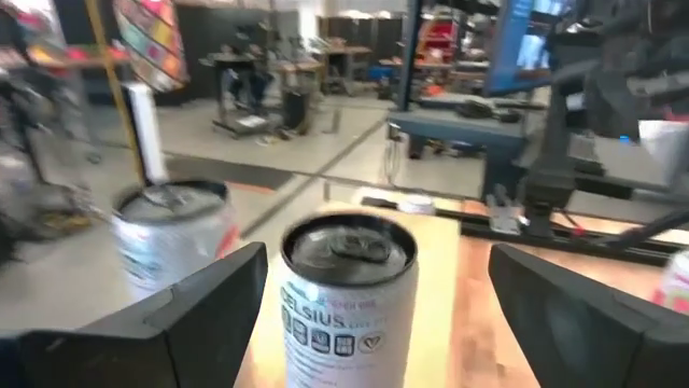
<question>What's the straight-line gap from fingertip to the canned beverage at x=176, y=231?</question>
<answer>around 98 millimetres</answer>
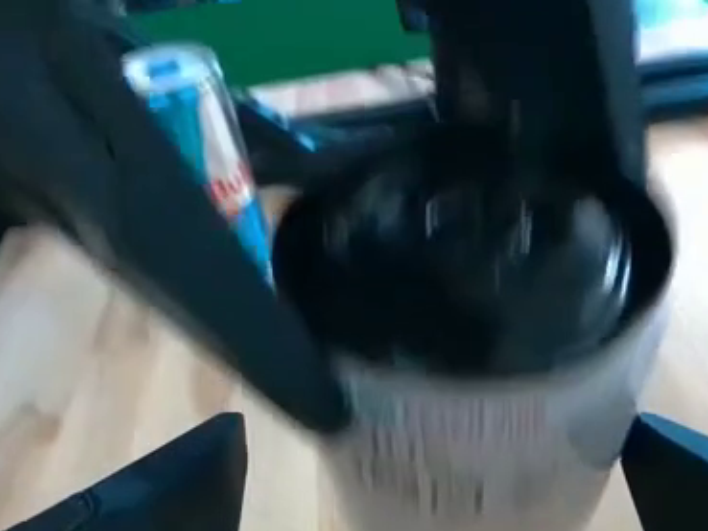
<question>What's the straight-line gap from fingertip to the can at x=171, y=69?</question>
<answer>around 263 millimetres</answer>
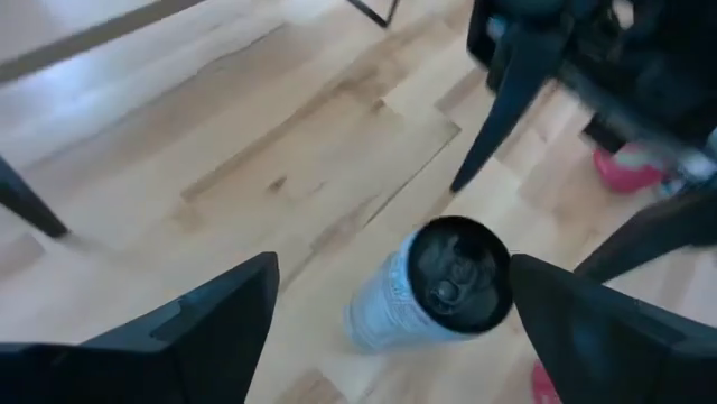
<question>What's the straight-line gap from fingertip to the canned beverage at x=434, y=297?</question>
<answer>around 60 millimetres</answer>
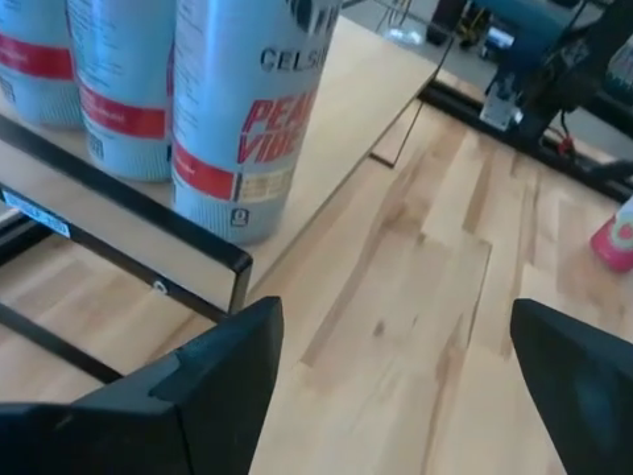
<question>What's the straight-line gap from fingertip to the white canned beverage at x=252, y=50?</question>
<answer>around 100 millimetres</answer>
